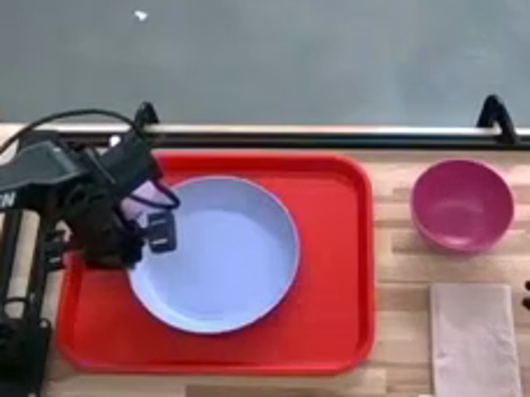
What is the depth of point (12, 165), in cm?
78.5
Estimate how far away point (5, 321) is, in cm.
92.3
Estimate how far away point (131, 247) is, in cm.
97.2
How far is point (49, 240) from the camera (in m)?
0.97
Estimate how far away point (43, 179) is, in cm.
78.4
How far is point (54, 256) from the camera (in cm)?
96.3
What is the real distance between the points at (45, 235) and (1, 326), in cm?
13.7
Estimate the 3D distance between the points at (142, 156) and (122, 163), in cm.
2.6
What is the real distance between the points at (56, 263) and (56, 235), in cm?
3.9
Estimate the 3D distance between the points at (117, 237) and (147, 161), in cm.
11.8
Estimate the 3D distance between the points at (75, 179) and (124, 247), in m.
0.18
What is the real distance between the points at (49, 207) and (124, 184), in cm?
10.4
